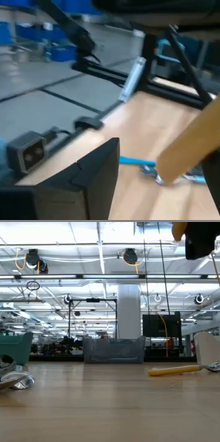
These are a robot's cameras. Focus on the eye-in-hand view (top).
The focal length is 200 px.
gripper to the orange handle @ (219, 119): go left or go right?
With the gripper as reference, the orange handle @ (219, 119) sits to the right.
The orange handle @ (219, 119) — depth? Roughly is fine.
The distance between the lens and the orange handle @ (219, 119) is 75mm.
